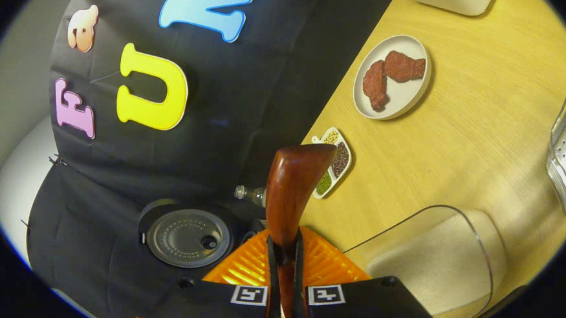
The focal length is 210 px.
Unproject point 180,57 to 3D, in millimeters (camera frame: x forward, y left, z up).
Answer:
(538, 342, 367)

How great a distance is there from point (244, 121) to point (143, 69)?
0.439m

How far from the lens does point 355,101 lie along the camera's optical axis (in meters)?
0.433

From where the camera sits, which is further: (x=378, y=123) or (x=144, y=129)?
(x=144, y=129)

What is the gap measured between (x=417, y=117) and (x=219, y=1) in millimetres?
645

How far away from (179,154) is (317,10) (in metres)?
0.781

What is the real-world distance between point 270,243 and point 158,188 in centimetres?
96.8

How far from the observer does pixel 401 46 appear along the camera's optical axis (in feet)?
1.055

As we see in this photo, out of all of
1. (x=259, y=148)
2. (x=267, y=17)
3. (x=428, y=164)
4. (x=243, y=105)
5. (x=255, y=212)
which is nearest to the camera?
(x=428, y=164)

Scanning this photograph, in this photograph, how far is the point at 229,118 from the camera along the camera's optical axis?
695 millimetres

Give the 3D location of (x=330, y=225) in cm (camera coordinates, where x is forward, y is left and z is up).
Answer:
(44.1, -10.8, -17.6)

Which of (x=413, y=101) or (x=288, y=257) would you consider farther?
(x=413, y=101)

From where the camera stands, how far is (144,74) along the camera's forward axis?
54.6 cm

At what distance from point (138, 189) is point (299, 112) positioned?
0.900 m

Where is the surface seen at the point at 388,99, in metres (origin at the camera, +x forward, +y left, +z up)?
(0.368, -0.219, 0.136)

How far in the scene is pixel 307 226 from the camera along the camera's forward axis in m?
0.532

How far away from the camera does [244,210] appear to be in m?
0.986

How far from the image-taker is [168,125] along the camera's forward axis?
2.221 feet

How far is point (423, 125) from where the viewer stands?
0.927 feet

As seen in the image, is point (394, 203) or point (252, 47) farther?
point (252, 47)

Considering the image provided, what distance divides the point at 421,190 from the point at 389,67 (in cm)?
30.0

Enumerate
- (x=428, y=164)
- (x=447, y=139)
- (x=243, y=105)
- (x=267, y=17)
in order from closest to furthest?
(x=447, y=139) → (x=428, y=164) → (x=267, y=17) → (x=243, y=105)

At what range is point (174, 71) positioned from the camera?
552 mm
